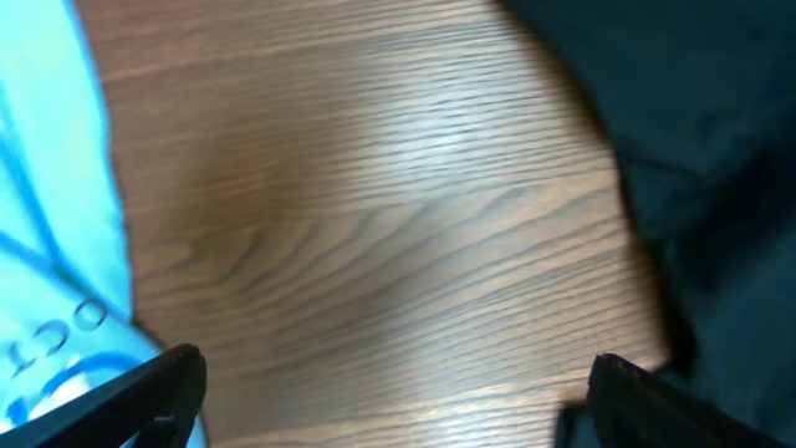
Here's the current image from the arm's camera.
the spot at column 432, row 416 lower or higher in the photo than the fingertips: lower
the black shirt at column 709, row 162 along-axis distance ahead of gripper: 16 cm
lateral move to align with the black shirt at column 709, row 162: right 18 cm
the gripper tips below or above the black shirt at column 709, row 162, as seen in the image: below
